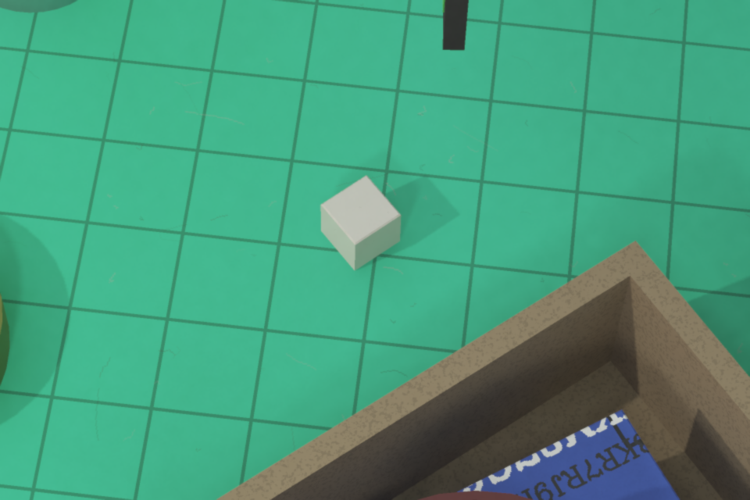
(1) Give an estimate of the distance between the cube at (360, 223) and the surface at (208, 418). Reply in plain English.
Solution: From the cube at (360, 223) to the surface at (208, 418) it is 9.8cm.
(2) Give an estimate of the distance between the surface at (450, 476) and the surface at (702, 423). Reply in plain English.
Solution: From the surface at (450, 476) to the surface at (702, 423) it is 9.9cm.
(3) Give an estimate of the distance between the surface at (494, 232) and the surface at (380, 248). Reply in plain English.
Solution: From the surface at (494, 232) to the surface at (380, 248) it is 4.8cm.
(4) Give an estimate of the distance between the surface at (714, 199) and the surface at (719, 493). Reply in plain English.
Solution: From the surface at (714, 199) to the surface at (719, 493) it is 13.2cm.
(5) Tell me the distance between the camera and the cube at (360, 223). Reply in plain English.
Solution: In camera coordinates, the cube at (360, 223) has a depth of 96.0cm.
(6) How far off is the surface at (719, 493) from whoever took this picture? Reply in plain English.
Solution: The distance between the camera and the surface at (719, 493) comes out to 92.7cm.
